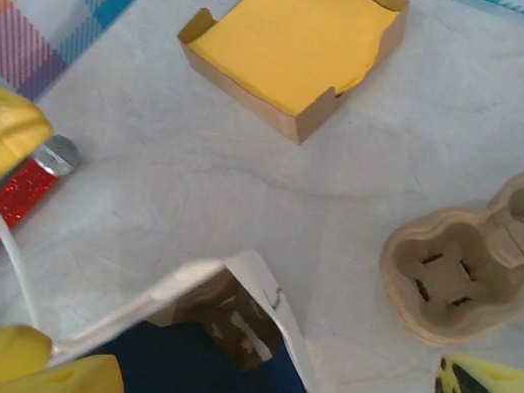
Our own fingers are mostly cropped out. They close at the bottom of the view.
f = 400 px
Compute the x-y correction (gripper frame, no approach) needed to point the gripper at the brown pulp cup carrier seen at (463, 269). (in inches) right by 6.8 in and down by 4.9 in
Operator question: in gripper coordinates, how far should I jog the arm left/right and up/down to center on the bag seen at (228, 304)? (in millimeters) left by 47 mm and down by 180 mm
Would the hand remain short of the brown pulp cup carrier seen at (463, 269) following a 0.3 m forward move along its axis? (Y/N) N
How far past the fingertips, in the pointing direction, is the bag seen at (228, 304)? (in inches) approximately 10.3 in
